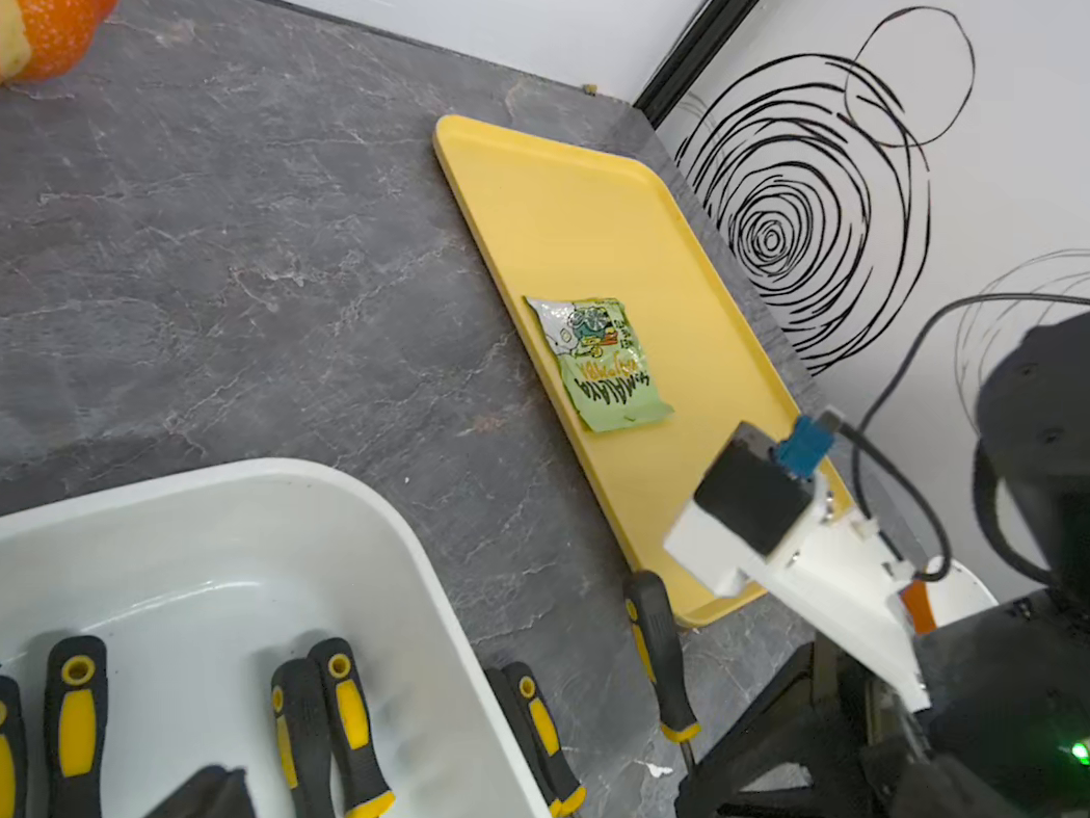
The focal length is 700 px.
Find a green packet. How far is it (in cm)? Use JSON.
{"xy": [605, 371], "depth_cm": 47.5}
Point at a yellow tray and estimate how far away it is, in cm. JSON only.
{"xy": [577, 223], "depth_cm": 56.3}
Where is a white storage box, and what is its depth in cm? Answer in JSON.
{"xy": [217, 565], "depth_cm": 25.5}
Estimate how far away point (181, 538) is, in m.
0.233
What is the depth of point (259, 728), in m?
0.248
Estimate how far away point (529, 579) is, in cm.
35.7
